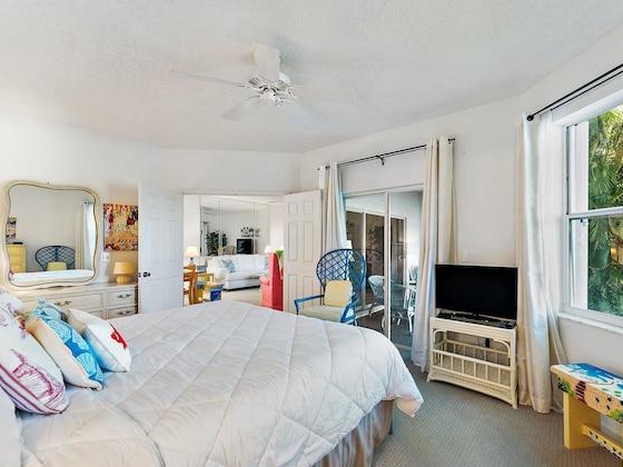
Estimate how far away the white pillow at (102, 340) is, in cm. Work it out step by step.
Edges: (77, 309), (124, 372)
Physical span ≈ 35.7 cm
Span in the image = √((124 - 77)² + (372 - 309)²) = 79 px
Focal length ≈ 320 px
Distance = focal length · physical span / span in the image = 320 · 35.7 / 79 = 144.6 cm
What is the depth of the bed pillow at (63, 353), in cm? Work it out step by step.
Edges: (40, 317), (96, 389)
Physical span ≈ 36.2 cm
Span in the image = √((96 - 40)² + (389 - 317)²) = 91 px
Distance = focal length · physical span / span in the image = 320 · 36.2 / 91 = 127.3 cm
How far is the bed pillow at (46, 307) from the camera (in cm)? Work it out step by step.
Edges: (34, 305), (62, 319)
Physical span ≈ 14.9 cm
Span in the image = √((62 - 34)² + (319 - 305)²) = 31 px
Distance = focal length · physical span / span in the image = 320 · 14.9 / 31 = 153.8 cm
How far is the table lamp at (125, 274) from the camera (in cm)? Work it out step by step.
Edges: (123, 261), (123, 284)
Physical span ≈ 26.9 cm
Span in the image = 284 - 261 = 23 px
Distance = focal length · physical span / span in the image = 320 · 26.9 / 23 = 374.3 cm
